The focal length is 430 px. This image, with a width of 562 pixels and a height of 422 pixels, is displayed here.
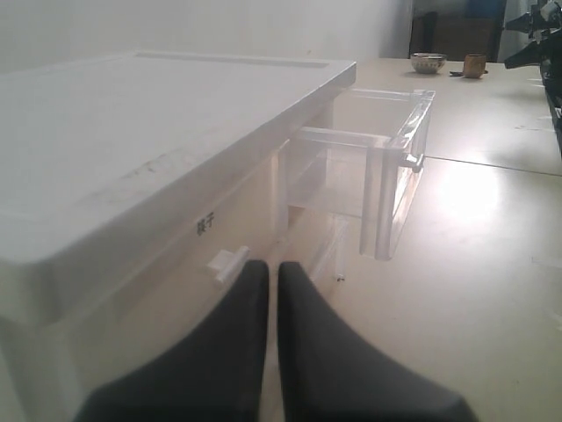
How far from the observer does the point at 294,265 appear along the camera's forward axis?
110 millimetres

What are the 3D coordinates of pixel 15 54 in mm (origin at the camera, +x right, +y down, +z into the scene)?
(-306, -159, 507)

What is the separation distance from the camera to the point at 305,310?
0.287ft

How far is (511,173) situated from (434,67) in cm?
113.2

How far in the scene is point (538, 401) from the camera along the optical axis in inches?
13.65

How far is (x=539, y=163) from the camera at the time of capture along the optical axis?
82.0 centimetres

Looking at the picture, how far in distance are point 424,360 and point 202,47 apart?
0.66m

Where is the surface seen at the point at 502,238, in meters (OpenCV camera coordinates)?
(0.292, 0.061, 0.571)

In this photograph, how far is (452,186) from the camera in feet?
2.37

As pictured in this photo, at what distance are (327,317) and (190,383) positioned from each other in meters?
0.04

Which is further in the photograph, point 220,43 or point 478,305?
point 220,43

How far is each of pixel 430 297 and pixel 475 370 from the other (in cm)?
9.9

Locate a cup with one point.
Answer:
(474, 66)

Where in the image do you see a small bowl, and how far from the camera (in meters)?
(428, 61), 1.789 meters

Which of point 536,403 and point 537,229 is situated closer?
point 536,403

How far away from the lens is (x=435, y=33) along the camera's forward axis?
297.0cm

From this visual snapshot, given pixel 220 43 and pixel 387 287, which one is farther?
pixel 220 43

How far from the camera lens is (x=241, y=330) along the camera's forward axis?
7.9 cm

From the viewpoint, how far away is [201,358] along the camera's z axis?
6.8 centimetres
